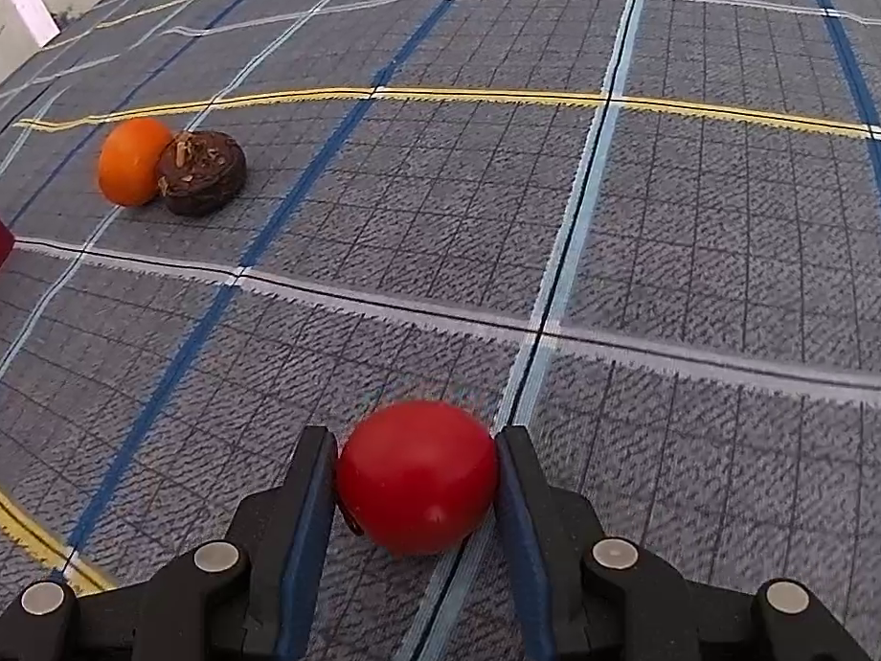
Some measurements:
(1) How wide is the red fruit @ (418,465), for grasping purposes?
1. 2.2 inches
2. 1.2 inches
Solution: 2.
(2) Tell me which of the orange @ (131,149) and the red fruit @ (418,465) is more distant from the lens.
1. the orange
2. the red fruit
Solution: 1.
